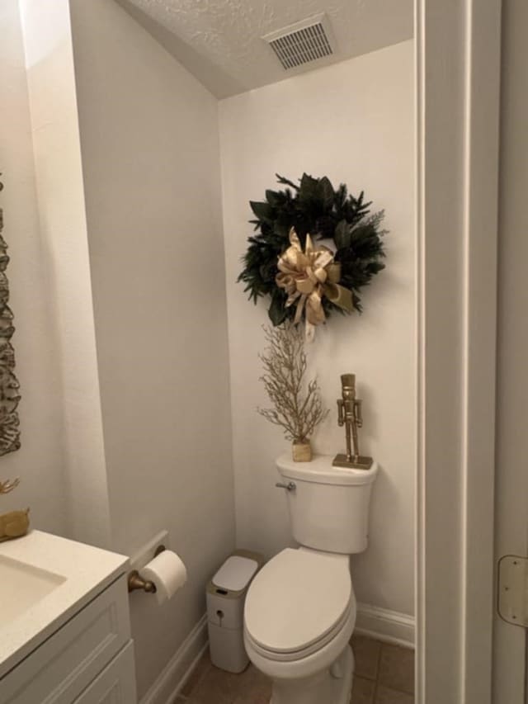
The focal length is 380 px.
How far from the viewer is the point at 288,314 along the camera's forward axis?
1675mm

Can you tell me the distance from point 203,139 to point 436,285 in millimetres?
1559

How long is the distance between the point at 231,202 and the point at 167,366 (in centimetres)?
89

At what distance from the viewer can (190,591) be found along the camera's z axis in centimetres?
161

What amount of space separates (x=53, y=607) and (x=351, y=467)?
1151mm

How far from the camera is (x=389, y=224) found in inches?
61.5

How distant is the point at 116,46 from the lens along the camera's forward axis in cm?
125

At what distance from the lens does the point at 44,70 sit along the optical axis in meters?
1.14

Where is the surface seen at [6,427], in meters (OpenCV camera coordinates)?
(-0.74, 0.21, 1.09)

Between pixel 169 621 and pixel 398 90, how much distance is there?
7.45 feet

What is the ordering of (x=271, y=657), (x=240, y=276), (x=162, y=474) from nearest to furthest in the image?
(x=271, y=657) → (x=162, y=474) → (x=240, y=276)

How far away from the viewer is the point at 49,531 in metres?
1.22

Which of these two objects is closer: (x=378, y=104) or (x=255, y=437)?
(x=378, y=104)

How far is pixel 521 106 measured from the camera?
1.48 feet

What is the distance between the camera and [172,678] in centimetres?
147

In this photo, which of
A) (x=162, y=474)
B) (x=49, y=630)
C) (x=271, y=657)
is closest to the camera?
(x=49, y=630)

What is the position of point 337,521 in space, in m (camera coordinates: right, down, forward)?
(0.30, 0.70, 1.57)

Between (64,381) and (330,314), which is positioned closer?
(64,381)

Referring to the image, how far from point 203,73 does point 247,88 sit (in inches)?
8.4

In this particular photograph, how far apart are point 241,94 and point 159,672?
2.43 metres

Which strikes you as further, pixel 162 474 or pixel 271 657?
pixel 162 474

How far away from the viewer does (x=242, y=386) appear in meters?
1.91

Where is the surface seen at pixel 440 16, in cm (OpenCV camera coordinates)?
(21, -40, 46)
